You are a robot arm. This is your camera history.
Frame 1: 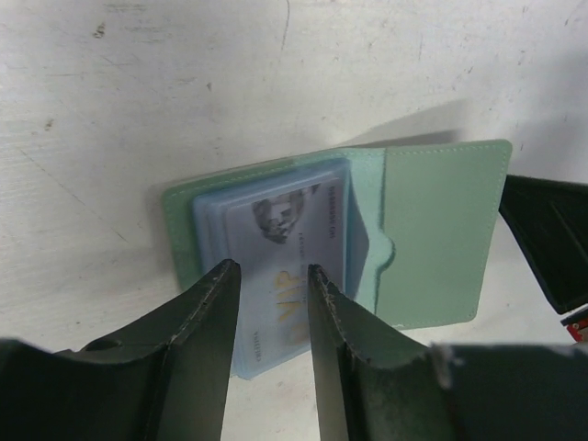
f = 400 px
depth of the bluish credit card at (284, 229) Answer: about 165 mm
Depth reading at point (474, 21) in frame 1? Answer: about 189 mm
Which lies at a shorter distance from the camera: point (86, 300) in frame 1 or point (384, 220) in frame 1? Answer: point (86, 300) in frame 1
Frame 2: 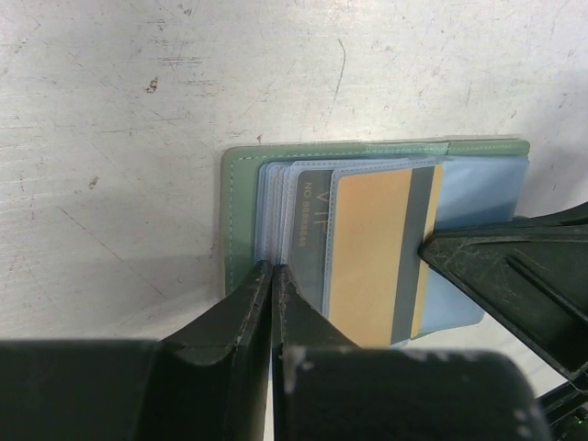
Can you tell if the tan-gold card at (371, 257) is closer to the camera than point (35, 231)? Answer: no
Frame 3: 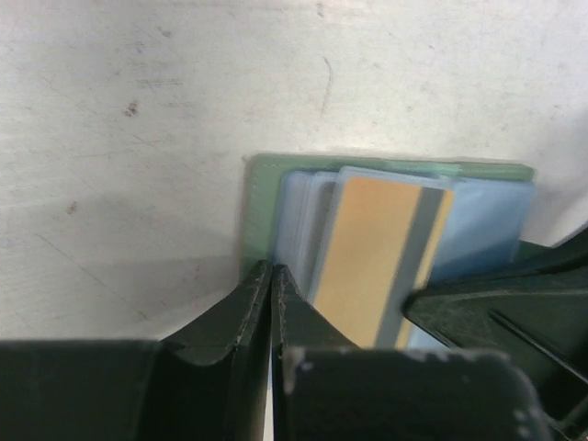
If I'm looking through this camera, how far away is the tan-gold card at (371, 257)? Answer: about 165 mm
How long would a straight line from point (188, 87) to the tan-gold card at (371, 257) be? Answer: about 97 mm
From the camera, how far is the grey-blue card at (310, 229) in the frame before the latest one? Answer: about 151 mm
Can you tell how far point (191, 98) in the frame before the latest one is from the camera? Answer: about 121 mm
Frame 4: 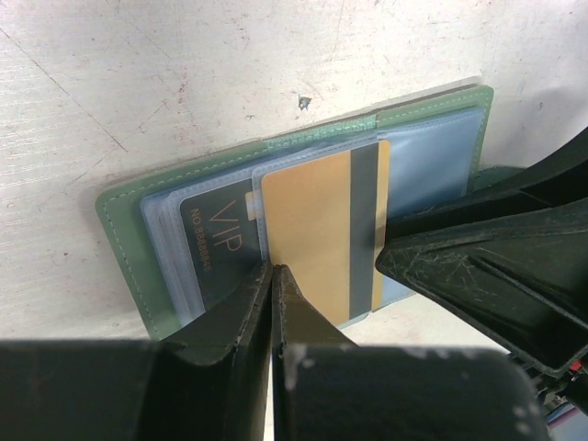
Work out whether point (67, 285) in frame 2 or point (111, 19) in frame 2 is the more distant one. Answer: point (67, 285) in frame 2
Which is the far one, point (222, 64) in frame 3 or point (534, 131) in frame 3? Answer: point (534, 131) in frame 3
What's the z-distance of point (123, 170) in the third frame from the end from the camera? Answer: about 120 mm
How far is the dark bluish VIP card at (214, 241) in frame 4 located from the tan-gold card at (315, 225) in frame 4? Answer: about 40 mm
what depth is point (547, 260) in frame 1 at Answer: about 203 mm
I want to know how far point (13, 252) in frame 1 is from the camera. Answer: about 135 mm
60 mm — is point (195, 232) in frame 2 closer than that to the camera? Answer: no
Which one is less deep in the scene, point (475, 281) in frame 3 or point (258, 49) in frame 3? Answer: point (258, 49) in frame 3
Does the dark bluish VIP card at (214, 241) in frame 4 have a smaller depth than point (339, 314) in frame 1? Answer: no
